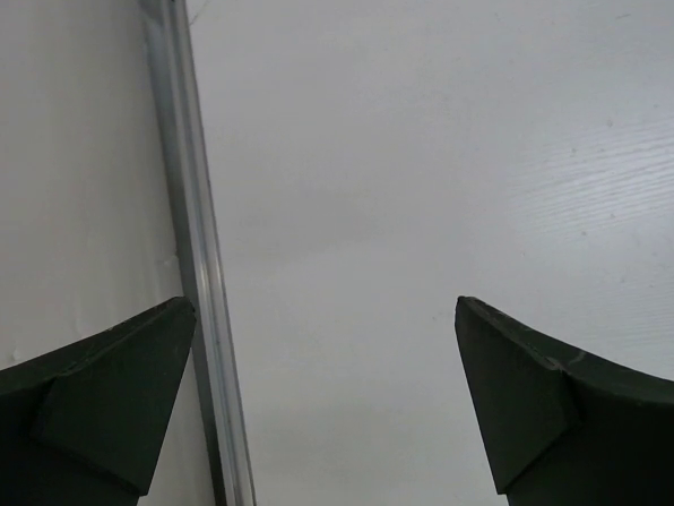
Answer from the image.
Range to the metal edge rail at (205, 319)? Round it. Say it as you would aloud.
Answer:
nineteen inches
Compute the depth of the bare table at (448, 185) in camera coordinates. Round it. Say it as you would aloud.
Answer:
fifteen inches
Does the spot at (276, 476) fall at a range of less than 34 inches from the camera? (Y/N)
Answer:
Y
As seen in the photo, which lies farther from the camera: the spot at (320, 432) or the spot at (182, 241)?
Answer:
the spot at (182, 241)
Looking at this photo, is the spot at (351, 405) or the spot at (223, 318) farther from where the picture was taken?
Answer:
the spot at (223, 318)
Is the spot at (666, 372) more than 20 inches from where the picture was taken? (Y/N)
Answer:
N
Guess how far the spot at (202, 196) is from the lens. Round it. Say it as you would aloud.
Answer:
nineteen inches
